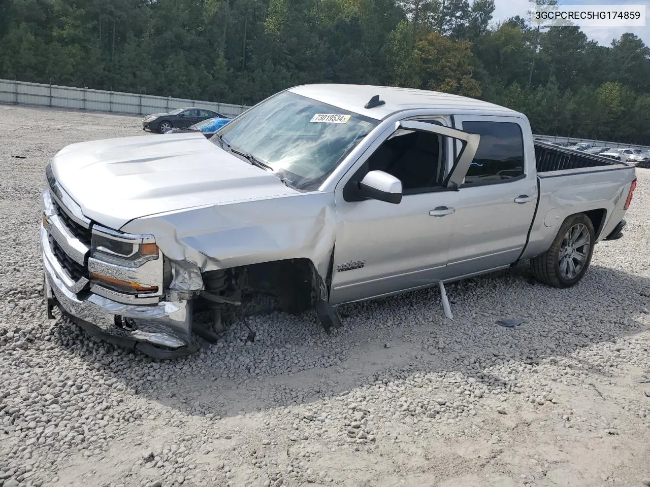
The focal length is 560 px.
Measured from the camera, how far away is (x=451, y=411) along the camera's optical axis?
3.65m

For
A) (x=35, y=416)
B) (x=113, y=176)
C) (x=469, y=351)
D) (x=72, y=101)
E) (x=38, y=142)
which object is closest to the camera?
(x=35, y=416)

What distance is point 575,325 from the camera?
5254 millimetres

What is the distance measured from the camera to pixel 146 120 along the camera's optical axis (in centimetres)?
2417

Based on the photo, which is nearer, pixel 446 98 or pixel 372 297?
pixel 372 297

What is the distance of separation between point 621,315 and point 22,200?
7690 millimetres

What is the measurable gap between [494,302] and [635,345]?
1.27 m

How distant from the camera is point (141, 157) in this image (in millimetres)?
4270

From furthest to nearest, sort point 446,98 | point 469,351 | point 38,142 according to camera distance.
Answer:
point 38,142 > point 446,98 > point 469,351

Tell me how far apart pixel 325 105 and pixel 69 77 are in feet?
182

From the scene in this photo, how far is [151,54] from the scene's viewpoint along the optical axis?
5847 cm

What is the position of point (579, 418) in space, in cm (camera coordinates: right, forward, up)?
(170, 373, -117)

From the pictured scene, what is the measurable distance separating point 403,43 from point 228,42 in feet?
78.1

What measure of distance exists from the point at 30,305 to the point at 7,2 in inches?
2343

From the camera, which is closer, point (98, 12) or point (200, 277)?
point (200, 277)

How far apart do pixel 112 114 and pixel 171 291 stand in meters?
34.8

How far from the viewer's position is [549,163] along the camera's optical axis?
276 inches

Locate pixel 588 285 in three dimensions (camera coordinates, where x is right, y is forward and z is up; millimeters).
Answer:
(3081, 6520, -489)

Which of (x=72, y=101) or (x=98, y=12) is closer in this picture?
(x=72, y=101)

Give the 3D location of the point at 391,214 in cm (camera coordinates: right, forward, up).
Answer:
(51, 423, 22)

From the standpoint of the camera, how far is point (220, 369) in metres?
3.80

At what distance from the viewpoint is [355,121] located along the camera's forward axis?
443cm

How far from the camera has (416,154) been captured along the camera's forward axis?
4.72 m
